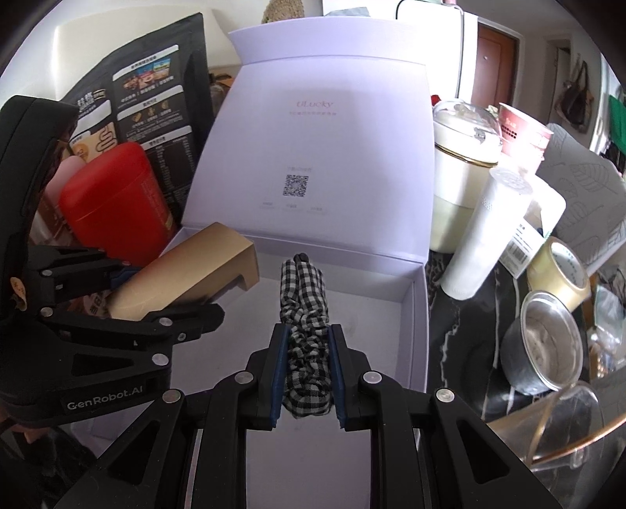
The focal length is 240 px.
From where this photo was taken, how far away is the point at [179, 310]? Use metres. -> Roughly 0.114 m from the viewpoint.
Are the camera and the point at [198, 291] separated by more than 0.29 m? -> No.
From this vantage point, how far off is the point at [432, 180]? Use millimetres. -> Approximately 166 mm.
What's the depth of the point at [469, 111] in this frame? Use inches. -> The depth is 5.9 in.
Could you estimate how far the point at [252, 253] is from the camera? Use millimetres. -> Close to 150 mm.
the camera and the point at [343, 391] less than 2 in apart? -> No.
